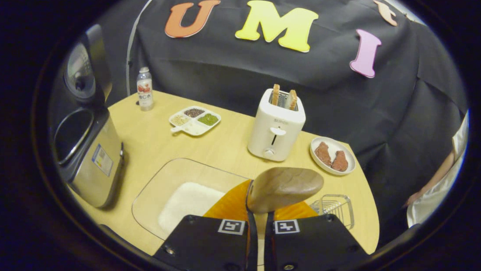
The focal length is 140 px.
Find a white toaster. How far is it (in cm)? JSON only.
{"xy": [278, 122], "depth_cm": 31.9}
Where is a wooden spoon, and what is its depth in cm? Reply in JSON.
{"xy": [284, 185], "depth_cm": 7.3}
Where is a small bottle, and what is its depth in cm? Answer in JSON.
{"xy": [144, 82], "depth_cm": 35.3}
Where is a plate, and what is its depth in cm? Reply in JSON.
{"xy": [335, 146], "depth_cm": 50.9}
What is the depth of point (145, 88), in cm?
36.7
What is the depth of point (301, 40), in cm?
50.6
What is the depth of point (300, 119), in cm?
32.4
